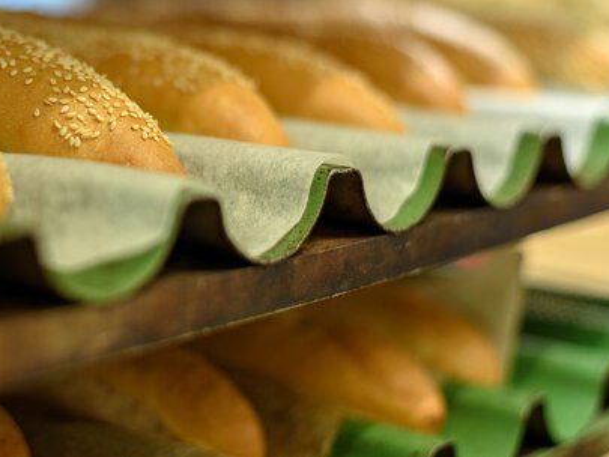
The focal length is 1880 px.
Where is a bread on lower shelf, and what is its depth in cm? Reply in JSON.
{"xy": [336, 369], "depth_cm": 97.5}
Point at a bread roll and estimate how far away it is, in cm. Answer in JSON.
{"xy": [18, 90], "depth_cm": 81.7}
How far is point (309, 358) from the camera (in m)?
0.985
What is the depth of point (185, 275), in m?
0.722
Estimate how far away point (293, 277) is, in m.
0.775
